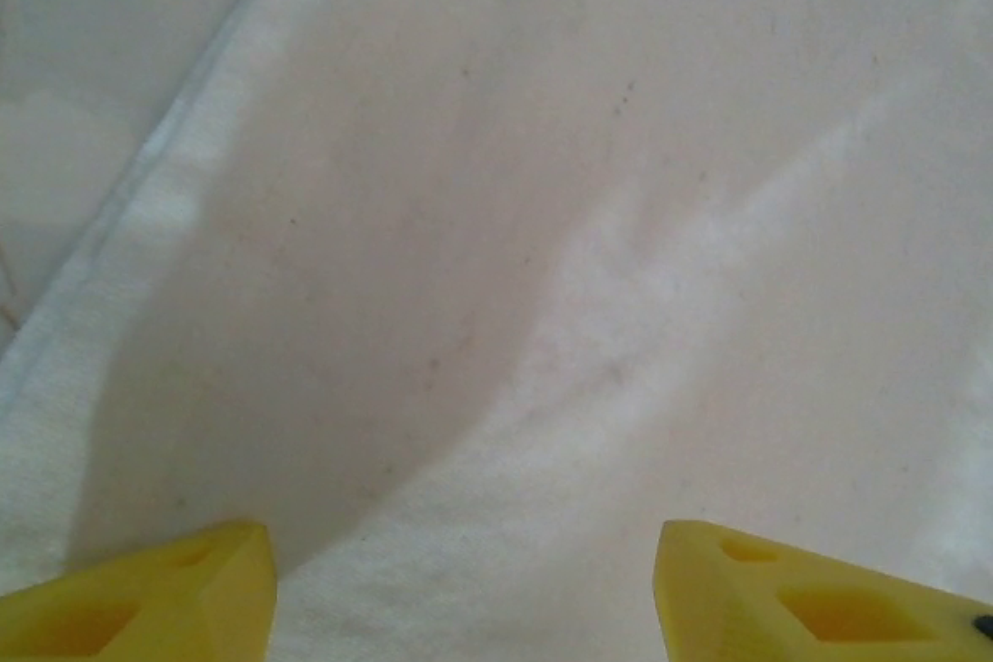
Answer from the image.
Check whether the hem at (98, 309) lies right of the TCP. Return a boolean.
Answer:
False
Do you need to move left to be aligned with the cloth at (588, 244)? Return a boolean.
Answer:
False
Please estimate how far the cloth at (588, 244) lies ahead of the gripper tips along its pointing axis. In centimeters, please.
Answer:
5.2 cm
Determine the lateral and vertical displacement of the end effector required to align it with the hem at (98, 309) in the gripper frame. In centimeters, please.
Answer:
4.7 cm left; 3.5 cm up
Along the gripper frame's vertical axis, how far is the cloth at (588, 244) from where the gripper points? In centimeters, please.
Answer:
2.7 cm up
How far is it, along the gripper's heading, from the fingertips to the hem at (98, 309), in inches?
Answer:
0.2 in
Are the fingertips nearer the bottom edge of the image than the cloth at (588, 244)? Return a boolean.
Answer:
True
